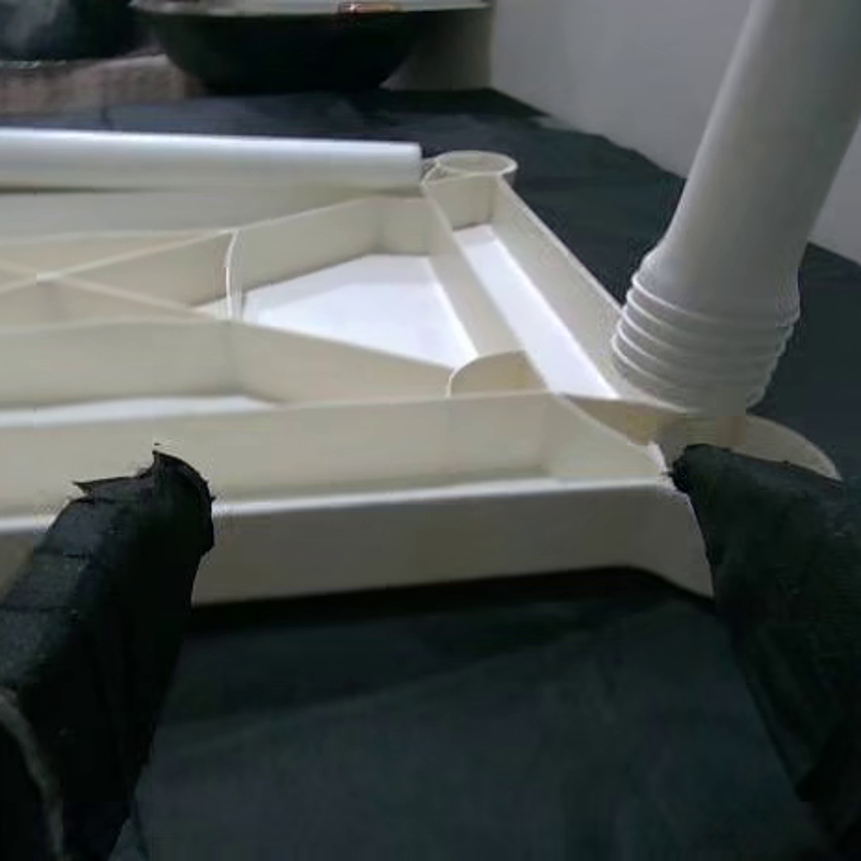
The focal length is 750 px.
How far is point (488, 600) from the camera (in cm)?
21.4
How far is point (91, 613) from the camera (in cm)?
6.5
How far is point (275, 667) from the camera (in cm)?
19.3
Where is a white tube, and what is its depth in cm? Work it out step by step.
Location: (709, 318)
Opposite edges: (699, 154), (824, 200)
Span in the image = sqrt((824 - 699)^2 + (200 - 154)^2) = 133 px
Actual span ≈ 3.9 cm
Depth = focal length * actual span / span in the image = 750 * 3.9 / 133 = 22.0 cm
